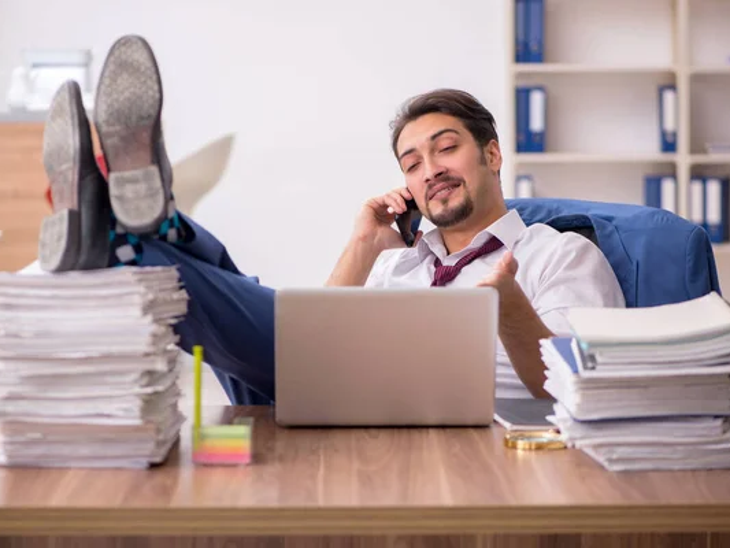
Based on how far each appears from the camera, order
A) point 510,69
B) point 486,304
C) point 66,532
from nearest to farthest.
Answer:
point 66,532 < point 486,304 < point 510,69

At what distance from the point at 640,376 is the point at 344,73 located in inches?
168

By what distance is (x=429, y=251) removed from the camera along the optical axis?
8.82 ft

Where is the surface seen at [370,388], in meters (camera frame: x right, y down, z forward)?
(0.01, 0.16, 1.63)

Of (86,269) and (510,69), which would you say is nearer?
(86,269)

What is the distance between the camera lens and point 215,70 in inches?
217

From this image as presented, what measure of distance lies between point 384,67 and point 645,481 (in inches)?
170

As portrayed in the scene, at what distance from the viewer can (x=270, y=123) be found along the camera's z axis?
219 inches

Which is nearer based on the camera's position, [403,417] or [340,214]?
[403,417]

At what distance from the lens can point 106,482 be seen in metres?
1.40

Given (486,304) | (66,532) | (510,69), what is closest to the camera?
(66,532)

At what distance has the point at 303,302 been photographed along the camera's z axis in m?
1.60

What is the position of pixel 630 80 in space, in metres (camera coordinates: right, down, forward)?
(1.23, -0.90, 5.42)

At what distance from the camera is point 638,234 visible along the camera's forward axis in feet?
7.56

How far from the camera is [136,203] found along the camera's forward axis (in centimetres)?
152

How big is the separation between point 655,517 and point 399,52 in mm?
4429

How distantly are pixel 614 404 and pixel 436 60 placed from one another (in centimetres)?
423

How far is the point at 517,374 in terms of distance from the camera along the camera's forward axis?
2.09 meters

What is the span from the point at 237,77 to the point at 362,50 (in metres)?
0.61

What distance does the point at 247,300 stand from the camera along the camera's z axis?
201 centimetres

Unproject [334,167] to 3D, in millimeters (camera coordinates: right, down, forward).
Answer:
(-144, -508, 5581)

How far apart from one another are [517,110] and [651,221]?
9.94 feet

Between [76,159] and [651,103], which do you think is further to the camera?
[651,103]
